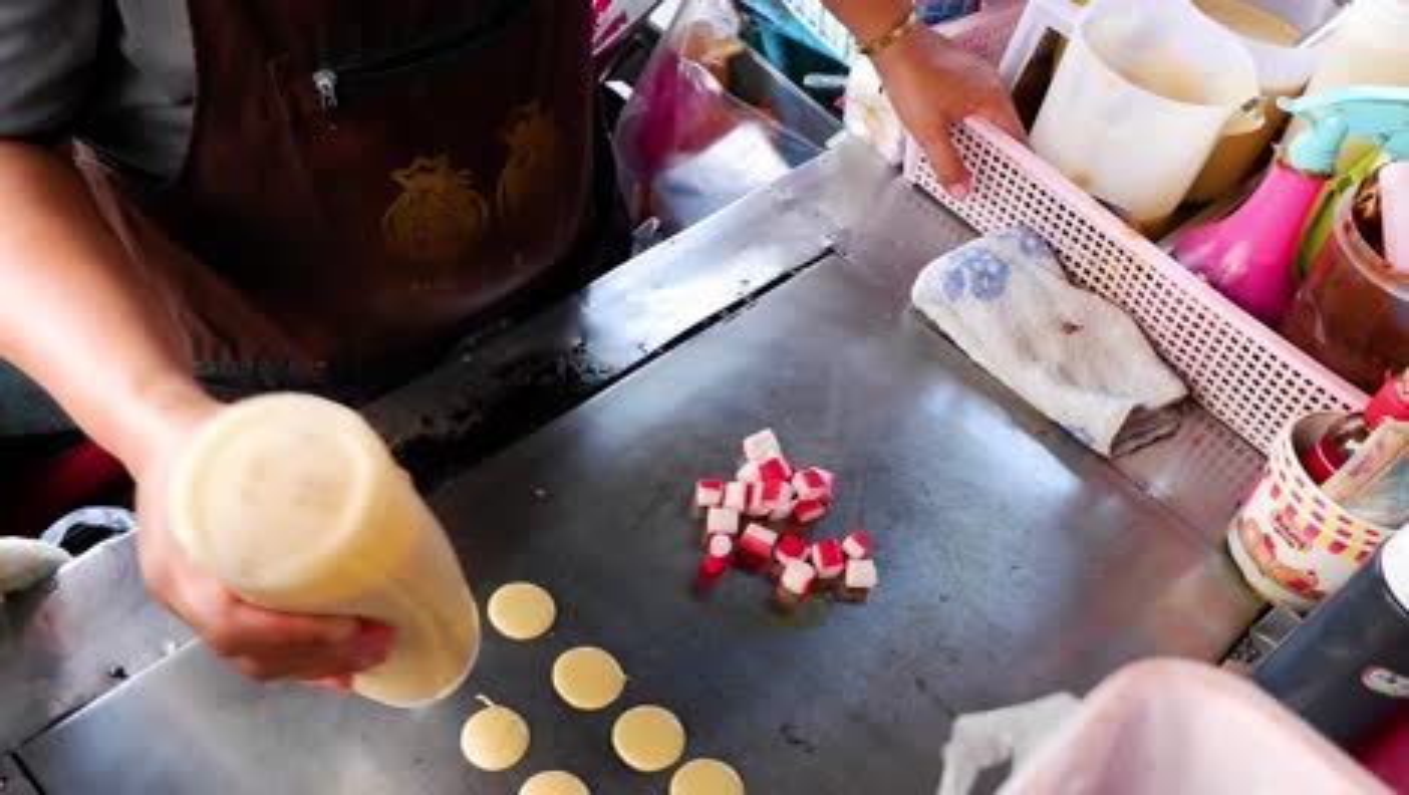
The 3D distance between point (106, 685) and the plastic squeeze bottle at (326, 534) comes to 0.27m.
The scene depth at the folded rag is 1.37m.
From the lens, point (401, 293) is about 1.42m away.
The depth of the plastic squeeze bottle at (326, 534) is 1.00m.
In this photo, of point (444, 149) and point (293, 519), the one closer to the camera is point (293, 519).
